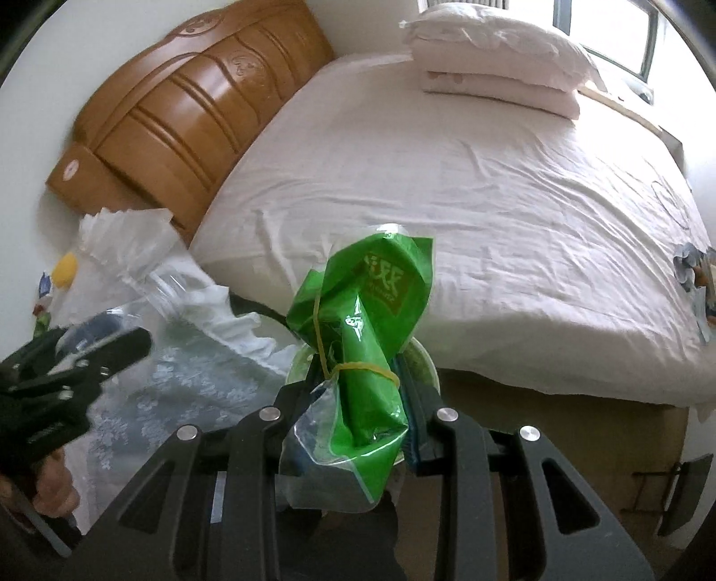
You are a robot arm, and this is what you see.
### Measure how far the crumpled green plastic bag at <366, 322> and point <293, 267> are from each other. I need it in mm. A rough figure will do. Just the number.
529

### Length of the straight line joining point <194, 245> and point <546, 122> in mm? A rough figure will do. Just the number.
1247

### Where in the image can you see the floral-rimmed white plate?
not visible

